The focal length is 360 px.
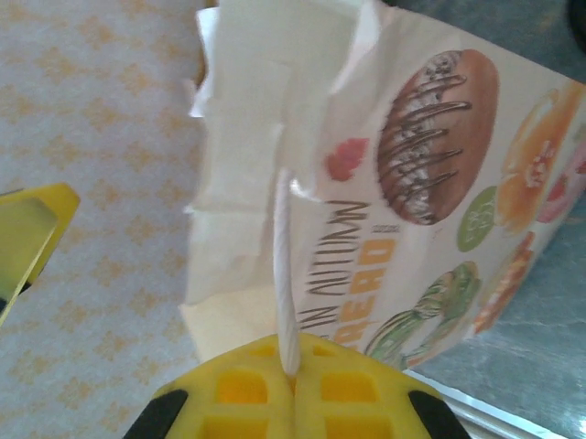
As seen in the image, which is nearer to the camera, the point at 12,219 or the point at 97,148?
the point at 12,219

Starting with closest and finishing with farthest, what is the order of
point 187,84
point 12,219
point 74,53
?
point 12,219
point 74,53
point 187,84

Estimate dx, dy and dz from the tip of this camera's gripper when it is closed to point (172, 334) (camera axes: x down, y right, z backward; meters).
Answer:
(0.210, -0.259, -0.649)

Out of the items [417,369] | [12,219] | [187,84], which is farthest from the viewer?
[187,84]

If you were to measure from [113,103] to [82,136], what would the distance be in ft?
0.27

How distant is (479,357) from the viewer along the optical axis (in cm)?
36.2

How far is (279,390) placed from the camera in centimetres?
6.4

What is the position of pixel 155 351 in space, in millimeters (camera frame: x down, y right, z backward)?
(274, -287, -720)

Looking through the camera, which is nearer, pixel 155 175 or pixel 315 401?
pixel 315 401

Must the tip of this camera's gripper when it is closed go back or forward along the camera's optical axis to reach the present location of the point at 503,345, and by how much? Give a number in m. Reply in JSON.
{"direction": "forward", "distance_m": 0.250}

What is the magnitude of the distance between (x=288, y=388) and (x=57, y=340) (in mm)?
707

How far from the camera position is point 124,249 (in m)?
0.67

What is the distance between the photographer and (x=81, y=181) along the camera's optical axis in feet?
2.04

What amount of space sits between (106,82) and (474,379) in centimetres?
72.0

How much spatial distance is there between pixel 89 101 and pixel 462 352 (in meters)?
0.69

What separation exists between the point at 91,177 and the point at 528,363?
0.69 m

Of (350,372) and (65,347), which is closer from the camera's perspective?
(350,372)

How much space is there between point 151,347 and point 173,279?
0.14 m

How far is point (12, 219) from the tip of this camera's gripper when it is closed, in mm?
127

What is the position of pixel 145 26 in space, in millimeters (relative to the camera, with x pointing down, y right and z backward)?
(-361, -289, -675)

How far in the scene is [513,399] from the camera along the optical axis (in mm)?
340

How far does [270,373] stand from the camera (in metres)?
0.07

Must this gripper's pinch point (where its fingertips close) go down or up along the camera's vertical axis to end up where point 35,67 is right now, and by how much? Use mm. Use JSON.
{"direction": "up", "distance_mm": 276}

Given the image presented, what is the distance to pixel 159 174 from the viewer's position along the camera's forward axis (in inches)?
27.88

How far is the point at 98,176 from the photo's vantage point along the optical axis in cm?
63.9

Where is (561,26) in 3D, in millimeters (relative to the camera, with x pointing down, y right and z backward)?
(-157, 218, -293)

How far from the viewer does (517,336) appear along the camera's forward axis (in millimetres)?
333
